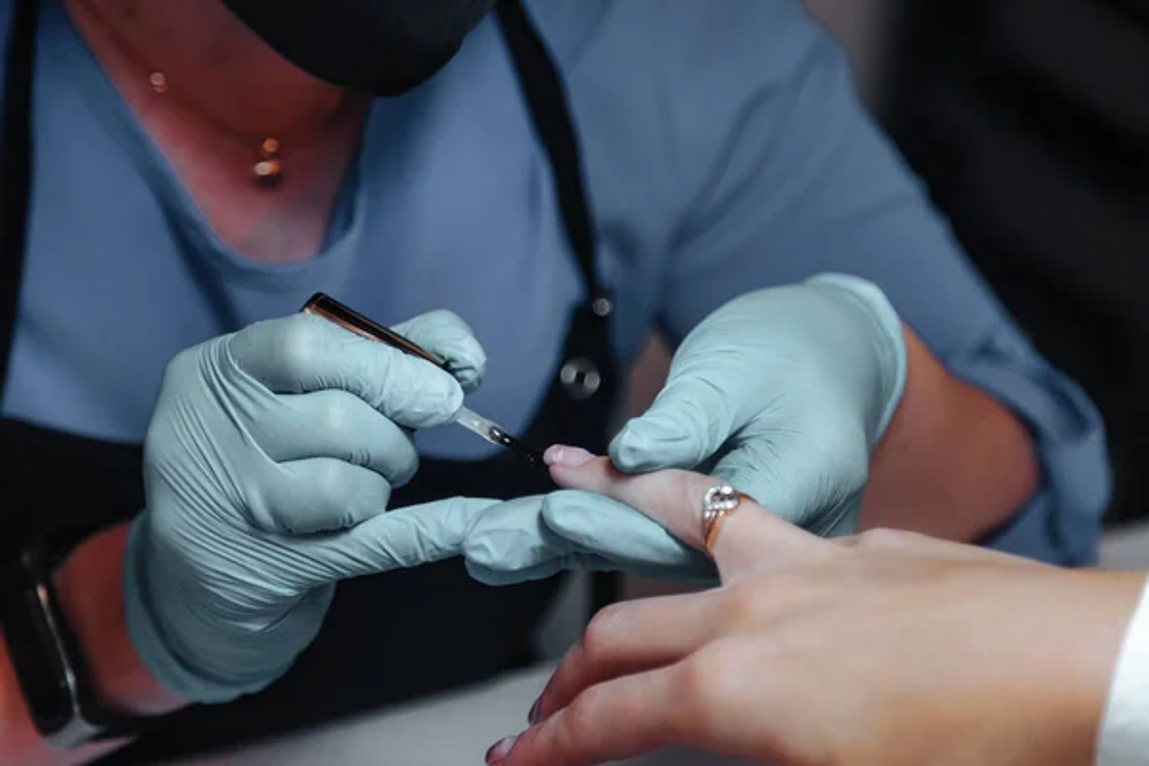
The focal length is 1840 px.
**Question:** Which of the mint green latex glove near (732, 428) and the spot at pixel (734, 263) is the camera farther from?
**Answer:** My answer is the spot at pixel (734, 263).

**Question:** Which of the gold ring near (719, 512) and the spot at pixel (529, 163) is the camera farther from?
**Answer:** My answer is the spot at pixel (529, 163).

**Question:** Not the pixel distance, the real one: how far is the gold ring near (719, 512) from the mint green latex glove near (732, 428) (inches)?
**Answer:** About 1.9 in, straight-line.

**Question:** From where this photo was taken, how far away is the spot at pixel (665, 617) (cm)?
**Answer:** 54.3 cm, roughly.

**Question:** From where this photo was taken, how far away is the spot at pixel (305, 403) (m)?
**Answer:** Roughly 0.568 m from the viewpoint.

